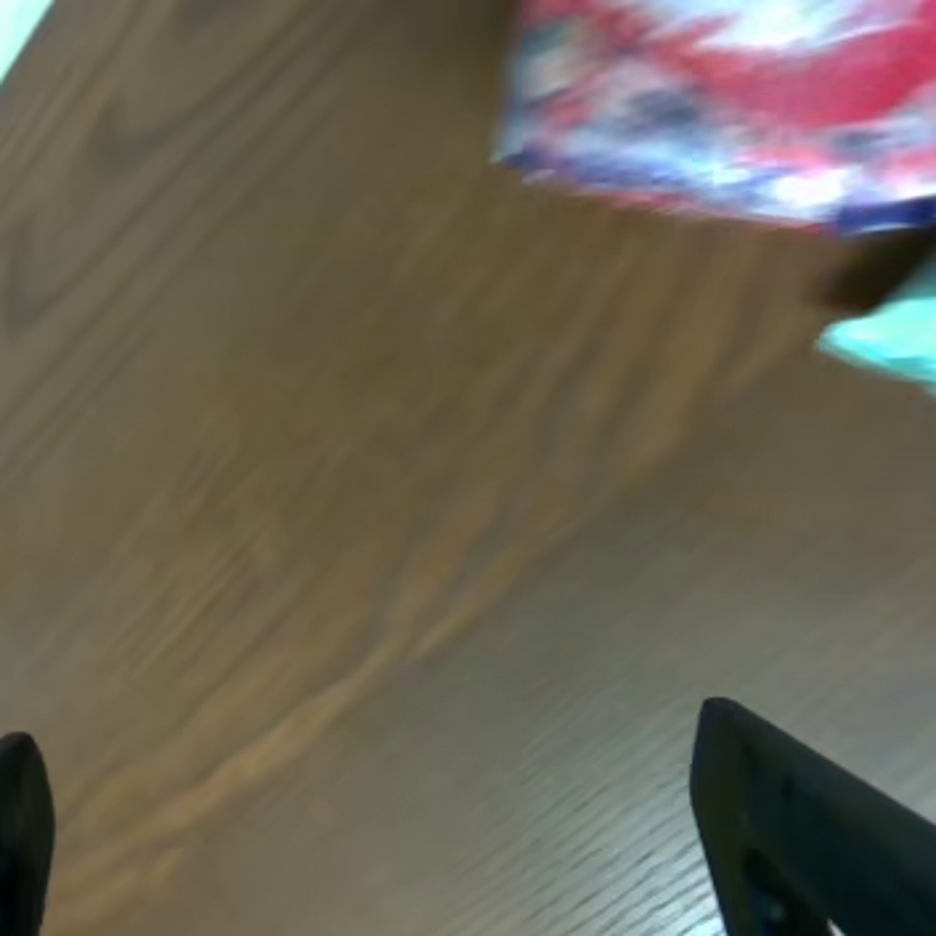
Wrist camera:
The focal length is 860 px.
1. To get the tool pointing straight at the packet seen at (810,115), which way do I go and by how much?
The move is 12.5 cm right and 6.4 cm up.
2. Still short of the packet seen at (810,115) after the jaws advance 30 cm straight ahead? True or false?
False.
